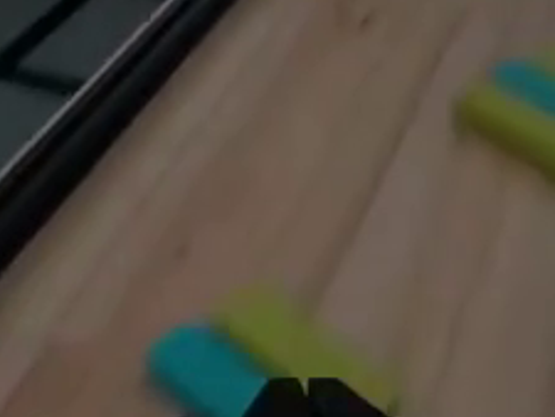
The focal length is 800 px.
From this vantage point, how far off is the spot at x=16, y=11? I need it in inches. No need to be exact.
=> 86 inches.
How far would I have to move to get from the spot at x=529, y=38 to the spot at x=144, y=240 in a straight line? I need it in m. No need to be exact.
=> Somewhere around 0.27 meters.
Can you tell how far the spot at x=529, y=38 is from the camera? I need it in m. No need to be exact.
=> It's about 0.48 meters away.
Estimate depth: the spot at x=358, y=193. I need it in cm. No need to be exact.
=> The camera is 38 centimeters from the spot at x=358, y=193.
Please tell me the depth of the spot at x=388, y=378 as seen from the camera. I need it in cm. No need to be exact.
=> That's 30 centimeters.
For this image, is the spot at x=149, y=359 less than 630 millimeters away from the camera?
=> yes
